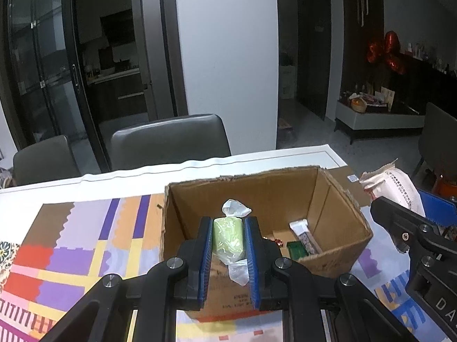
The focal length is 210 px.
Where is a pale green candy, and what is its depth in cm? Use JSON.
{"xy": [227, 245], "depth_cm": 10.9}
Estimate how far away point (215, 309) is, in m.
0.234
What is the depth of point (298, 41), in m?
2.892
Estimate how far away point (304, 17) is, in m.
2.477
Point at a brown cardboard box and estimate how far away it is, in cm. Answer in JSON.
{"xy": [280, 196], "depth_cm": 32.8}
